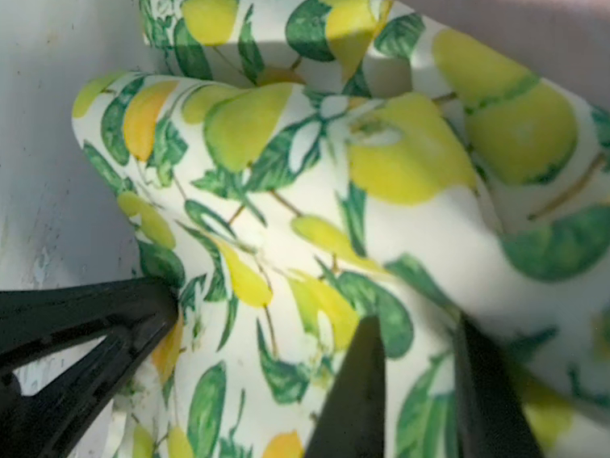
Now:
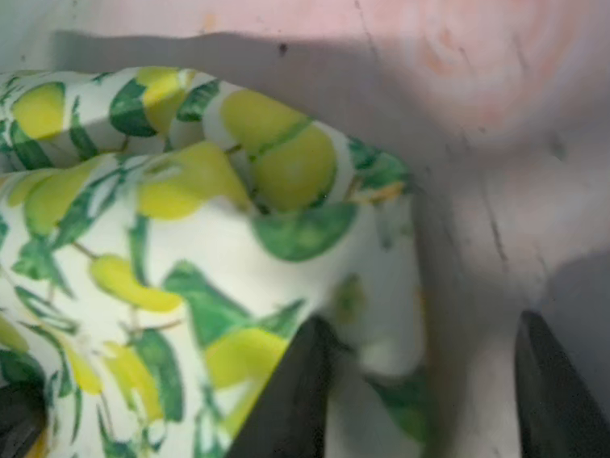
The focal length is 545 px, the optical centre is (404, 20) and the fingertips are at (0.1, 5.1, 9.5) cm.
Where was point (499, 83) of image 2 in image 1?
out of view
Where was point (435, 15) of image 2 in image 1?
out of view
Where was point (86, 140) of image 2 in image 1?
[255, 54]
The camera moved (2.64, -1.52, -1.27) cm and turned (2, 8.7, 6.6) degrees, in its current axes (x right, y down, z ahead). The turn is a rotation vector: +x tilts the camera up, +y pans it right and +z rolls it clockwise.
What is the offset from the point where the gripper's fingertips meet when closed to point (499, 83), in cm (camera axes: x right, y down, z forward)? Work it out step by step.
Match in image 1: out of view, so can't triangulate
Depth ≈ 10.7 cm
Right of the camera = (x - centre x) · depth / focal length = (499 - 404) · 10.7 / 545 = 1.9 cm
Down from the camera = (y - centre y) · depth / focal length = (83 - 20) · 10.7 / 545 = 1.2 cm
Offset = (right, down, depth) - fingertips = (1.9, 1.2, 10.7) - (0.1, 5.1, 9.5) = (1.8, -3.9, 1.2) cm
If I closed now, would that point be between the fingertips? no
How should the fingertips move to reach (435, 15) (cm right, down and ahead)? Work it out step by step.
Match in image 1: out of view, so can't triangulate
Depth ≈ 11.6 cm
Right of the camera = (x - centre x) · depth / focal length = (435 - 404) · 11.6 / 545 = 0.7 cm
Down from the camera = (y - centre y) · depth / focal length = (15 - 20) · 11.6 / 545 = -0.1 cm
Offset = (right, down, depth) - fingertips = (0.7, -0.1, 11.6) - (0.1, 5.1, 9.5) = (0.6, -5.2, 2.1) cm
If I closed now, would that point be between the fingertips? no
